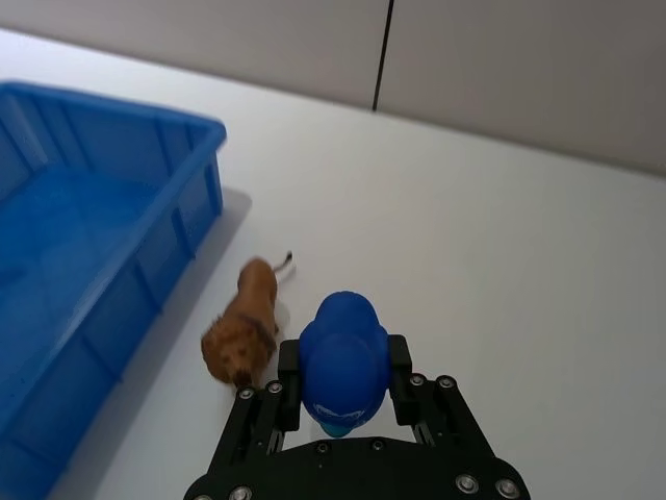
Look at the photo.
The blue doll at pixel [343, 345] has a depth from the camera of 6 inches.
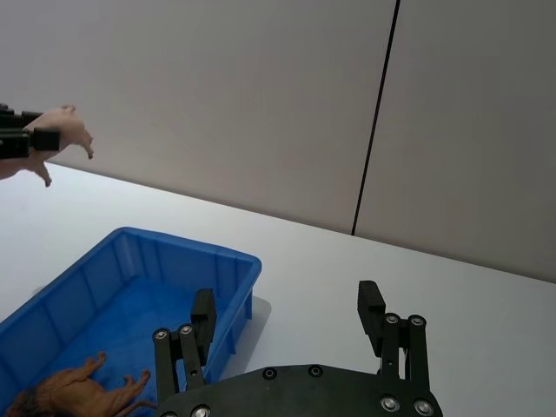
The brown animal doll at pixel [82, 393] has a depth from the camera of 11 inches.
